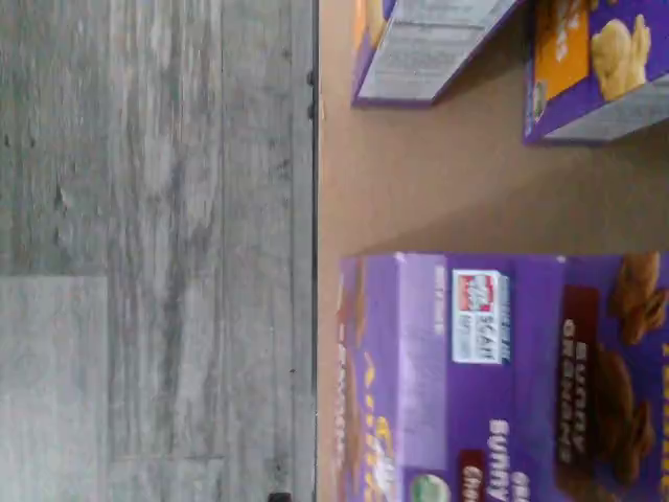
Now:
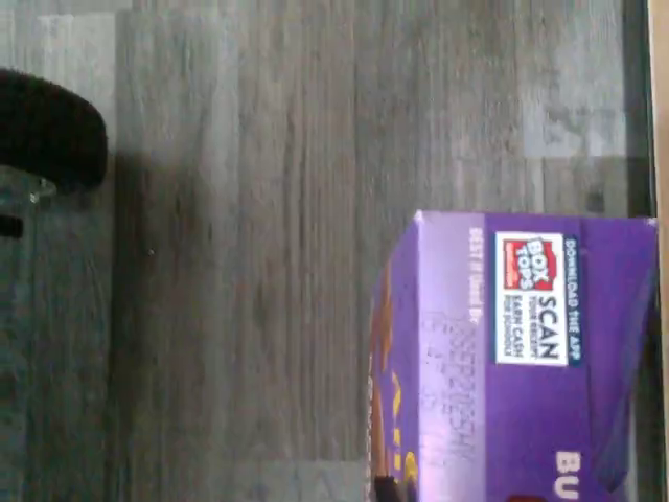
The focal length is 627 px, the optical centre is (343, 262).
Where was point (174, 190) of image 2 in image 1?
out of view
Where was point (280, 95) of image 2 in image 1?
out of view
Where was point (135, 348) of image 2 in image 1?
out of view
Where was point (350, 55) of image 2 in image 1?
out of view
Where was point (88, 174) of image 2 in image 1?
out of view
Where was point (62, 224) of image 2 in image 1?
out of view
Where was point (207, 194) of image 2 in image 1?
out of view
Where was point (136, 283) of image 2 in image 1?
out of view
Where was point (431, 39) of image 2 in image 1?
out of view
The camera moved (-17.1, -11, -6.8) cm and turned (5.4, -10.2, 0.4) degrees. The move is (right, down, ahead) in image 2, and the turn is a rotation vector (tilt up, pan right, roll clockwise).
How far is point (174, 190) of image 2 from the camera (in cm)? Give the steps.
Match in image 1: out of view, so can't triangulate
Depth: about 55.2 cm
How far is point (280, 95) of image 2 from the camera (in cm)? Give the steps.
Match in image 1: out of view, so can't triangulate
Depth: about 55.1 cm
